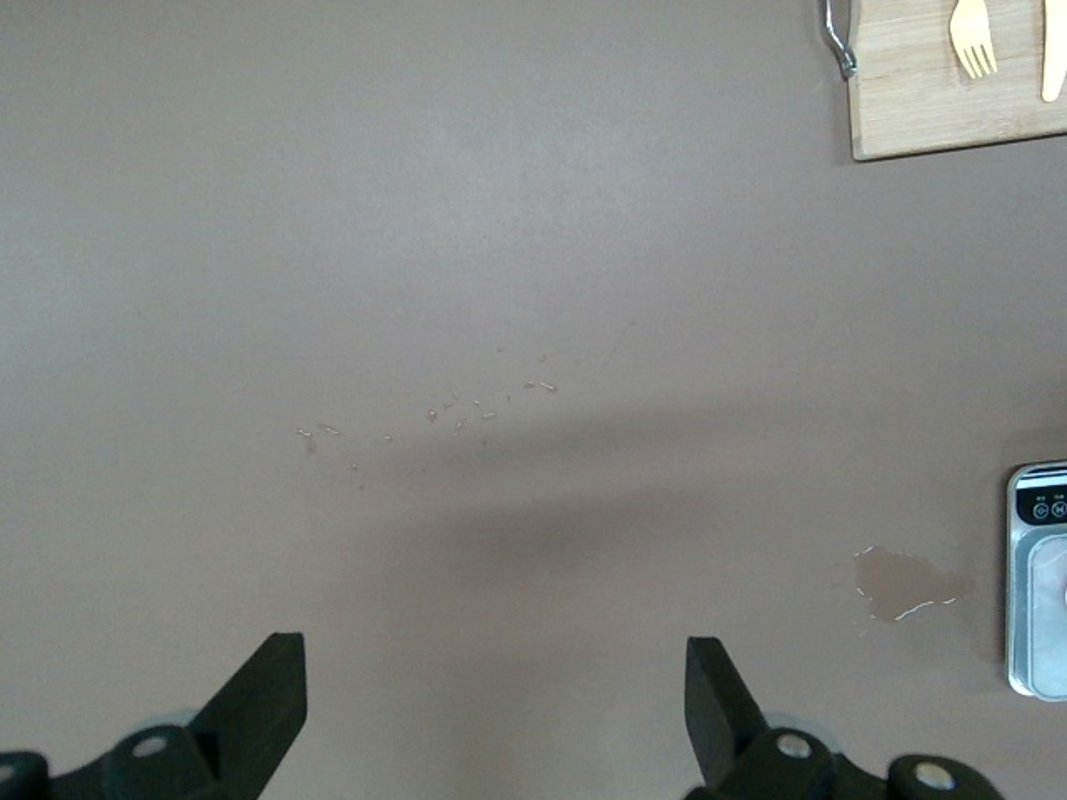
Q: The stain at <897, 584> — how wide is it in reality?
[A] 5 cm [B] 9 cm
A: A
Q: I'm curious how long the stain at <897, 584> is.
[A] 13 cm [B] 9 cm
A: B
Q: Work out which of the stain at <897, 584> and the wooden cutting board is closer to the camera.
[A] the wooden cutting board [B] the stain
A: A
